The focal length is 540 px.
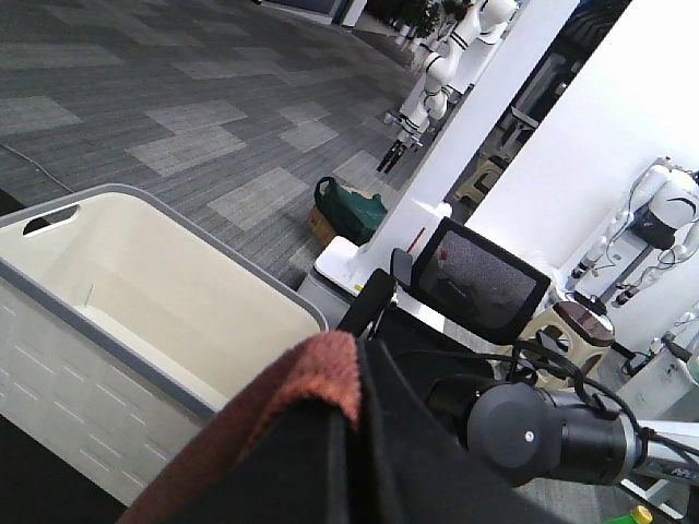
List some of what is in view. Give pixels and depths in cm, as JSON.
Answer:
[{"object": "towel", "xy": [311, 377], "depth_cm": 9.5}]

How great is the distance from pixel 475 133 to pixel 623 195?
2.074m

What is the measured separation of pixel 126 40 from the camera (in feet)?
12.992

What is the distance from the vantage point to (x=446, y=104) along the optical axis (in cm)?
212.0

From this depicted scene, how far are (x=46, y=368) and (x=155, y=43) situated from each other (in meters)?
4.171

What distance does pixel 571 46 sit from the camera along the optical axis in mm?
5539

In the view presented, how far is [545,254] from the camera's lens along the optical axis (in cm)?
385.7

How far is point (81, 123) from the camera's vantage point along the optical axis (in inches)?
108.63

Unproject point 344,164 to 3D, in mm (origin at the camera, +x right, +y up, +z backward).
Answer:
(-22, 573, -4184)

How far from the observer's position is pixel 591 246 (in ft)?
12.126

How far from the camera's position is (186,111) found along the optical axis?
3509 mm

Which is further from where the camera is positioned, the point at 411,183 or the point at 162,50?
the point at 162,50

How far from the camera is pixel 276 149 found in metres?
3.774

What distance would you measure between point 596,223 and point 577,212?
0.504 feet

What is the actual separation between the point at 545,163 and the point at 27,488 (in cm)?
357.9

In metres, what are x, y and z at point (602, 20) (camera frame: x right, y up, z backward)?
(2.452, 2.096, -5.237)

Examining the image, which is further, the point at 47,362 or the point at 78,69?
the point at 78,69
